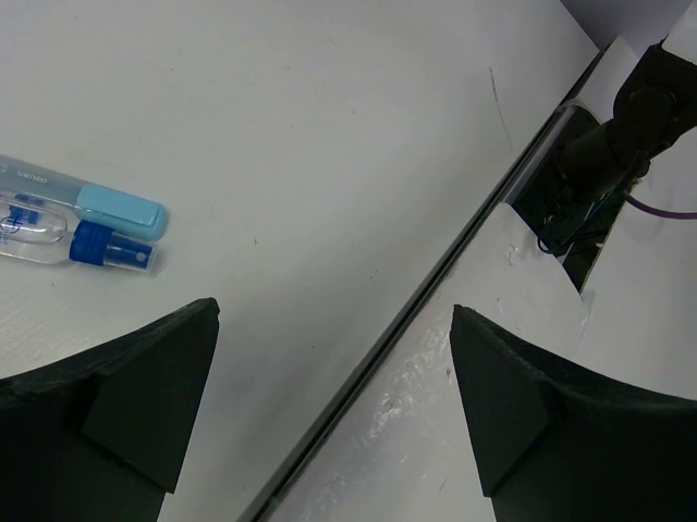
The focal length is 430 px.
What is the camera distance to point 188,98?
0.294 meters

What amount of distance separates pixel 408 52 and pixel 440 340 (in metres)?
0.270

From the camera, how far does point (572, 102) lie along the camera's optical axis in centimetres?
49.1

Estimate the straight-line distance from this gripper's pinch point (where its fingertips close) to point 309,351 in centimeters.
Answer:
14.1

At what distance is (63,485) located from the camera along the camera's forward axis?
0.073 meters

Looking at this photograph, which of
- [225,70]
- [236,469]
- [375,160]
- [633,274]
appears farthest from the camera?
[633,274]

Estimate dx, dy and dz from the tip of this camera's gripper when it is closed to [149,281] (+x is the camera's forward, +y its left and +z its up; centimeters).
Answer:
(10.3, 11.2, 0.7)

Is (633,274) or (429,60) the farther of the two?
(633,274)

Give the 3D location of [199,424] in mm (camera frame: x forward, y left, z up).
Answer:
(243, 85, -92)

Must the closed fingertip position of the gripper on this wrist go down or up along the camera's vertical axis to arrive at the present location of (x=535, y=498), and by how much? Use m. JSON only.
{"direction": "down", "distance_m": 0.028}

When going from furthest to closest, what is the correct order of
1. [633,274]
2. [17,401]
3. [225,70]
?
[633,274], [225,70], [17,401]

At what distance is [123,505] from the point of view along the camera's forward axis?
9.1cm

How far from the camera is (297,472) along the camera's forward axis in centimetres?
25.8

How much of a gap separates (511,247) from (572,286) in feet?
0.281

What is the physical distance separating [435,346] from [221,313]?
0.514 ft

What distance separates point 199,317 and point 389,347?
0.195 m

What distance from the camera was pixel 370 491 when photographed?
270 millimetres

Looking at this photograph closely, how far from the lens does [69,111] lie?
10.17 inches

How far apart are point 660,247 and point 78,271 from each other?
58.2 cm

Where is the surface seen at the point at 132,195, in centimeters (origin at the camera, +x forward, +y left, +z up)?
(24.9, 12.7, 4.1)

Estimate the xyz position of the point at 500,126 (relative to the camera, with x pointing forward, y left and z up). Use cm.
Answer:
(43.0, -15.4, 14.0)

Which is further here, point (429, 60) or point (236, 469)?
point (429, 60)

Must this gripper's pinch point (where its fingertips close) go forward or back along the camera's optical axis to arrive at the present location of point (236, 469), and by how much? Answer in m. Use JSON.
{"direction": "forward", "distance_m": 0.096}

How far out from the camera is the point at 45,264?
232 mm

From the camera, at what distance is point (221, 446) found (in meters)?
0.245

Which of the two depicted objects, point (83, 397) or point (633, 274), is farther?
point (633, 274)

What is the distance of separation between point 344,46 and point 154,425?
0.353 m
